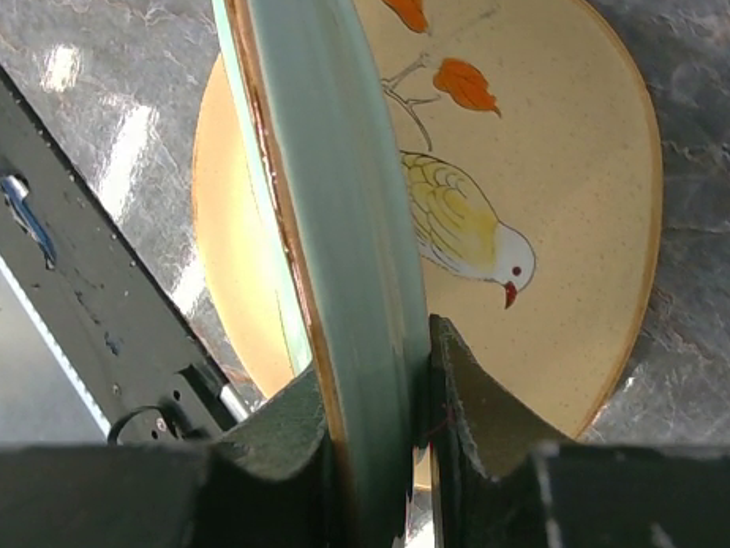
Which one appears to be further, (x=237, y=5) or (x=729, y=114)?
(x=729, y=114)

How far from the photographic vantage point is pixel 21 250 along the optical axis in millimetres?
447

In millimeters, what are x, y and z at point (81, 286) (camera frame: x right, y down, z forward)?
(-182, 8, 408)

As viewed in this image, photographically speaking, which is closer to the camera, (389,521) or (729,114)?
(389,521)

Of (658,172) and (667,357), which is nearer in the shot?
(658,172)

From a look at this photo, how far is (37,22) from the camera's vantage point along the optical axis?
387 mm

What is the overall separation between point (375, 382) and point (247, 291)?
20.5 cm

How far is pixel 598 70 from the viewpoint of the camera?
0.542 ft

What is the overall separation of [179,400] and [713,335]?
0.916ft

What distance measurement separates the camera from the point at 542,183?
190 mm

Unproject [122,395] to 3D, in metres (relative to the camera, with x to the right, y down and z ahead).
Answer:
(-0.150, 0.075, 0.396)

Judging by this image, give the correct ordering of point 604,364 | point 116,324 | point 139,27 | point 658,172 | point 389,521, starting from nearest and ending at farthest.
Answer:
1. point 389,521
2. point 658,172
3. point 604,364
4. point 139,27
5. point 116,324

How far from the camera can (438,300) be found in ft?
0.734

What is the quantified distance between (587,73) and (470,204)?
6.0 centimetres

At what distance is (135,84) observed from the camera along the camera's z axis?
338 mm

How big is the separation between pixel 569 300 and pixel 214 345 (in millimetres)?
211

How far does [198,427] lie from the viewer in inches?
13.78

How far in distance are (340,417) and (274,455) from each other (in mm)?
14

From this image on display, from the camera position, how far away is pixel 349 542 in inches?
3.34

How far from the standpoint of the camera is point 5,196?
44.2 cm

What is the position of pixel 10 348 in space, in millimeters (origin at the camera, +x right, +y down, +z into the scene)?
(-271, 57, 491)

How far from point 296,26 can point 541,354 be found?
14.8 cm

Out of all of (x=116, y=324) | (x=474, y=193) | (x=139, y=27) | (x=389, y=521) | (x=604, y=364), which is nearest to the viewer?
(x=389, y=521)
